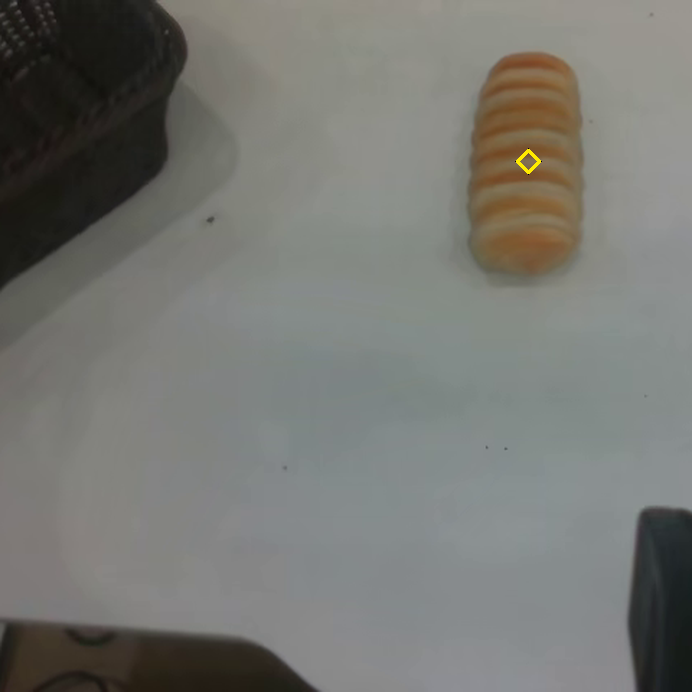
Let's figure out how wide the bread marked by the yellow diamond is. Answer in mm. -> 62 millimetres.
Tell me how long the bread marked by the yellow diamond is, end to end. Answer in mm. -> 128 millimetres.
